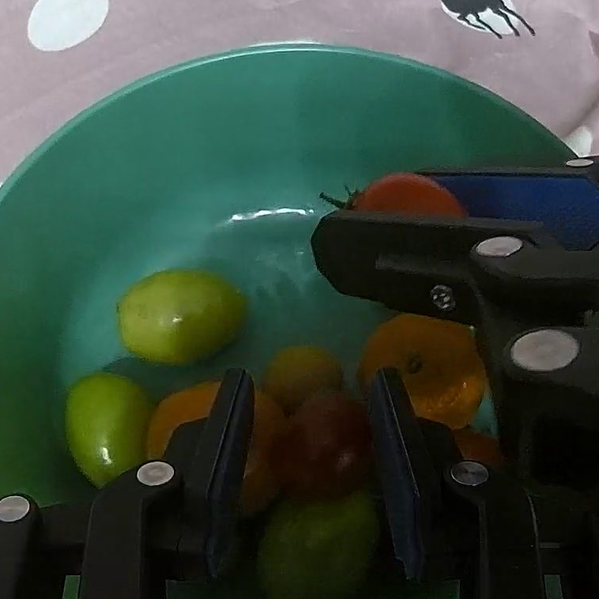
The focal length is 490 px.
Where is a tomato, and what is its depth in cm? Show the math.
Location: (401, 194)
Edges: (360, 192), (454, 196)
Span in the image = √((454 − 360)² + (196 − 192)²) = 94 px
Physical span ≈ 2.2 cm
Distance = focal length × physical span / span in the image = 490 × 2.2 / 94 = 11.5 cm
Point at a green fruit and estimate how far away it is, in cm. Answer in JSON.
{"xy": [318, 550], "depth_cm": 11.8}
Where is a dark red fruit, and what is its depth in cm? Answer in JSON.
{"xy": [318, 447], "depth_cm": 12.5}
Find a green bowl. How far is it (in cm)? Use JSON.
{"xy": [18, 222], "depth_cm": 13.7}
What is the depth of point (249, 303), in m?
0.192
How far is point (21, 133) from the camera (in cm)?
25.8
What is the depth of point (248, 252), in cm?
20.2
